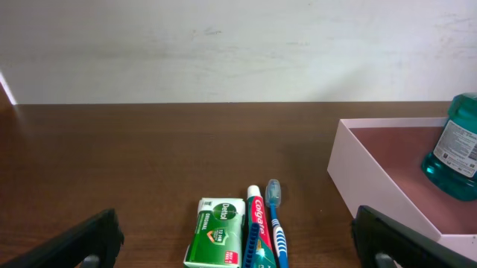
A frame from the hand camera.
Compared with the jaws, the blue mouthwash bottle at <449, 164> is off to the right.
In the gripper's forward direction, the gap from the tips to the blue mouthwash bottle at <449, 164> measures 21 centimeters.
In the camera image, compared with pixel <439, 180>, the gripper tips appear lower.
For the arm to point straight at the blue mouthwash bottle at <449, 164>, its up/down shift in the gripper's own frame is 11 centimeters down.
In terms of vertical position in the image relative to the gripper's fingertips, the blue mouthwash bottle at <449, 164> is further up.
